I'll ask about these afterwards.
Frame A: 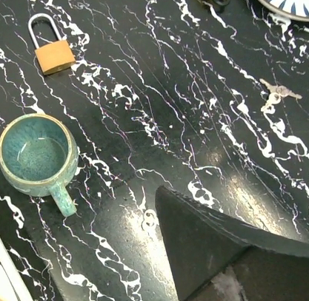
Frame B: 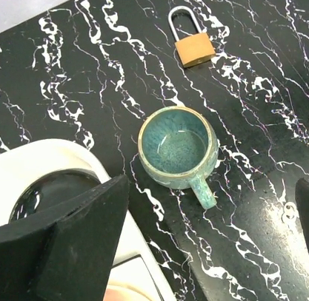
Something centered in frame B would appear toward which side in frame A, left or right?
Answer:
left
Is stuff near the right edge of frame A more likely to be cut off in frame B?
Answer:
yes
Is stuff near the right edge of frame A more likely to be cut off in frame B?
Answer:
yes
